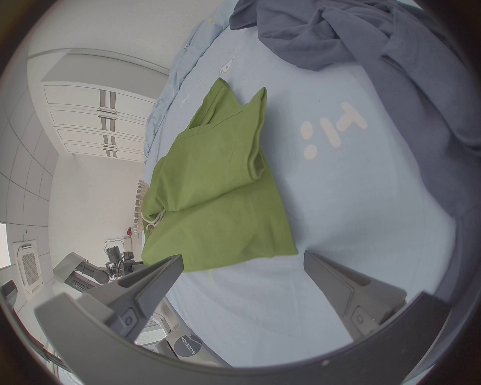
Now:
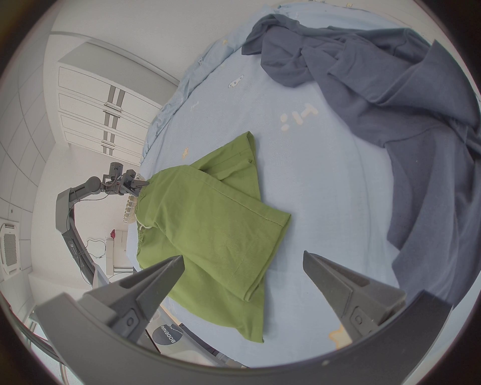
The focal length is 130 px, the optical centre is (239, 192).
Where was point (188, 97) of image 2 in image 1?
[179, 89]
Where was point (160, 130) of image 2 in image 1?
[157, 127]
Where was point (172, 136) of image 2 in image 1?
[167, 138]
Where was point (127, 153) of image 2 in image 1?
[131, 152]
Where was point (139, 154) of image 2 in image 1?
[142, 152]
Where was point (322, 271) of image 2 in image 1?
on the gripper
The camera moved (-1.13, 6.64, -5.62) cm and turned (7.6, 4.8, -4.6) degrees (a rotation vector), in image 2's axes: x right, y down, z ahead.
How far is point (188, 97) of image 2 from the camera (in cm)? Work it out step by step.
In image 1: (179, 89)
Lens distortion: too large to triangulate
Depth by eye ~ 56.8 cm
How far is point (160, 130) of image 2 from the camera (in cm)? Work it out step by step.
In image 1: (157, 127)
Lens distortion: too large to triangulate
Depth by eye ~ 79.5 cm
